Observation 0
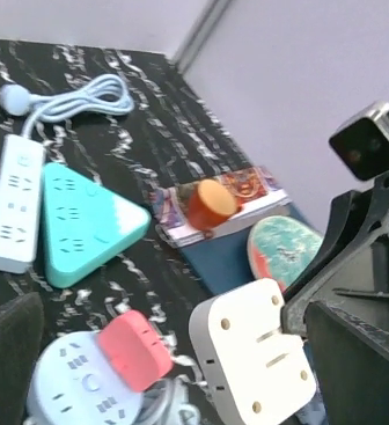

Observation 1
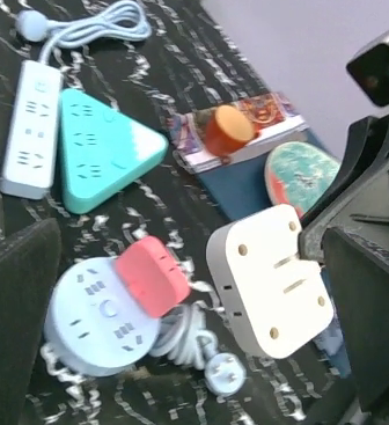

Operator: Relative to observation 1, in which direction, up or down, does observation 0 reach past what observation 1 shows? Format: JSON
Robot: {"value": "up"}
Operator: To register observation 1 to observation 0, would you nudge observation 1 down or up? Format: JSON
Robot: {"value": "down"}
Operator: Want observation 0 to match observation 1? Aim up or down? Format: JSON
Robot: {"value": "down"}
